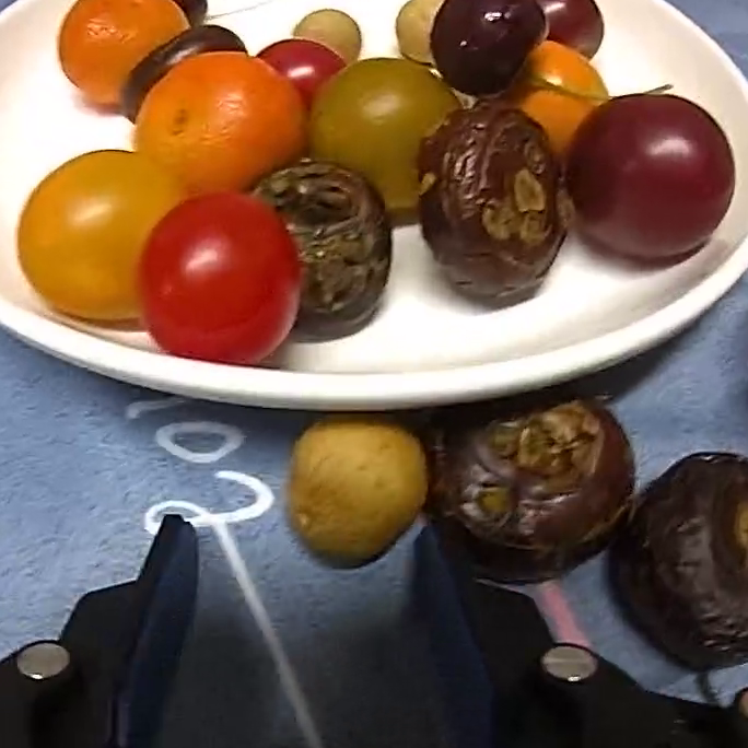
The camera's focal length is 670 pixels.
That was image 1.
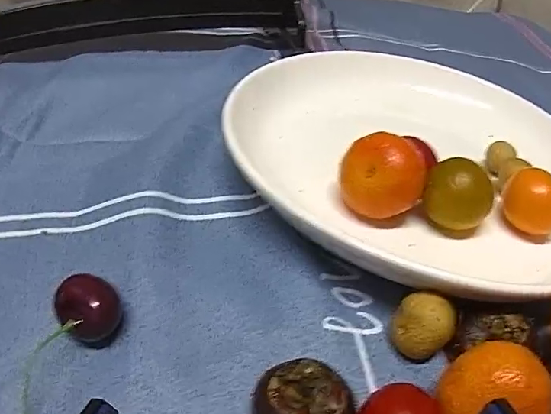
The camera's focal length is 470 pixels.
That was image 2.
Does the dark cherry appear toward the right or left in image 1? right
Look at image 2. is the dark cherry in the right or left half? left
